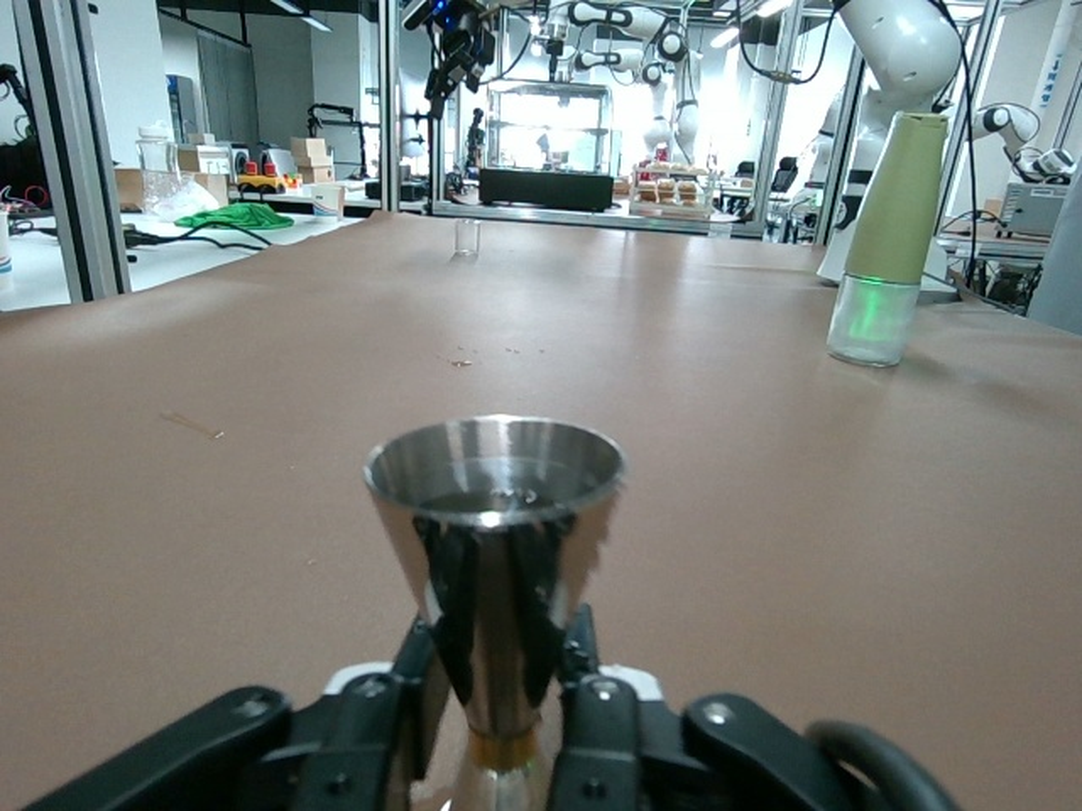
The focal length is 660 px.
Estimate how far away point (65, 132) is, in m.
0.566
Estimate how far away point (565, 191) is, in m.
2.362
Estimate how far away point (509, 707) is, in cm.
12.3
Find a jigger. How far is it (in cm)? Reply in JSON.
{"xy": [482, 587], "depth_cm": 10.7}
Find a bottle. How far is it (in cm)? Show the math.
Position in the image: (896, 220)
Endpoints: (855, 229), (929, 246)
Apparent size = √((929 - 855)² + (246 - 229)²) = 76 px
Physical size ≈ 6.8 cm
Depth = focal length × physical size / apparent size = 660 × 6.8 / 76 = 59.1 cm
